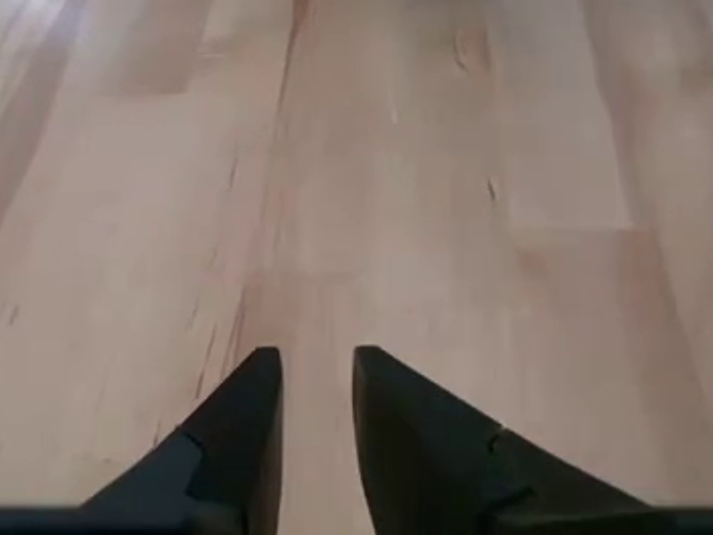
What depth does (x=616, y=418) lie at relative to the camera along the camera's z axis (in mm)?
198

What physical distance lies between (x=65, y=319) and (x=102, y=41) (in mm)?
177

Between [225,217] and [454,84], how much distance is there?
4.61 inches

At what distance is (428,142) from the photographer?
10.65 inches

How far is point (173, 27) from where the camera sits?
335mm

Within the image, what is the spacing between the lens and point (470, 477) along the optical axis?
0.065 metres

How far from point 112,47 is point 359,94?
0.138 metres

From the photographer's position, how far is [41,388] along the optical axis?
0.686 feet

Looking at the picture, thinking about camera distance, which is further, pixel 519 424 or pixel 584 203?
pixel 584 203

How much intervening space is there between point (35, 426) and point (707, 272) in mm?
223

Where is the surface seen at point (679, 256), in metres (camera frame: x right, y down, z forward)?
(0.104, -0.004, 0.231)

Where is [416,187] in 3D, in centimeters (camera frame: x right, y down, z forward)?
(2.2, -3.0, 25.6)

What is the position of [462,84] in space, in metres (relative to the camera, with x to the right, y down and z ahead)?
(0.044, -0.079, 0.291)

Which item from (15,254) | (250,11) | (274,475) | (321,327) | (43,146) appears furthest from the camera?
(250,11)

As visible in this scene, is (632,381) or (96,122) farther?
(96,122)

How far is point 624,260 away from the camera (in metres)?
0.232

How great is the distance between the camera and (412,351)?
0.213 metres

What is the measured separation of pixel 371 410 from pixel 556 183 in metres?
0.185

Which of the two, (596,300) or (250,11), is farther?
(250,11)

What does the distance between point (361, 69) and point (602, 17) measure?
111 mm

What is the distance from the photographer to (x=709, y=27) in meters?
0.304

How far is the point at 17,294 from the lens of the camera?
233mm

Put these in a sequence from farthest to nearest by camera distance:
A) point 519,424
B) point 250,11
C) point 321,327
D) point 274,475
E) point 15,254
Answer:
point 250,11 → point 15,254 → point 321,327 → point 519,424 → point 274,475
